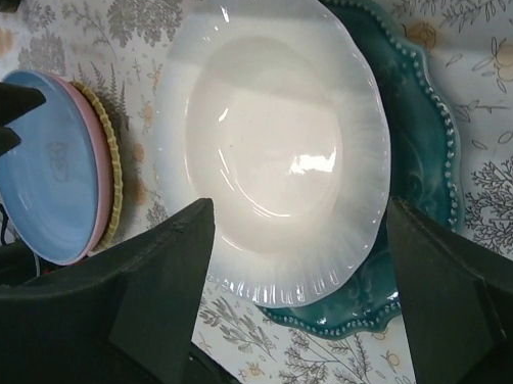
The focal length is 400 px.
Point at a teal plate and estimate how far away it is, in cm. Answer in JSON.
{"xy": [420, 121], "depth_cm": 18.9}
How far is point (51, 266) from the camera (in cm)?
53.6
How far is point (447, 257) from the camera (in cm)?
8.9
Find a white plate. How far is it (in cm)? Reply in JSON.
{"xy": [273, 126], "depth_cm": 24.9}
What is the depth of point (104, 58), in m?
0.403
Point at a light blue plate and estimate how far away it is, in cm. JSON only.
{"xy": [45, 177], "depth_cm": 44.0}
